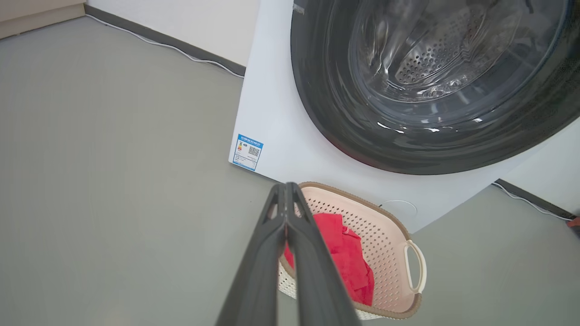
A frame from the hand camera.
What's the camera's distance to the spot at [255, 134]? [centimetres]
62.5 centimetres

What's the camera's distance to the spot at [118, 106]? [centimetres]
74.4 centimetres

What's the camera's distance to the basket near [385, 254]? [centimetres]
59.5 centimetres

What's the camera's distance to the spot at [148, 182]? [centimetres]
60.4 centimetres

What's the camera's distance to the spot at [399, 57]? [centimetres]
43.0 centimetres

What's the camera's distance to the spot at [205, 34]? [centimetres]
117.3 centimetres

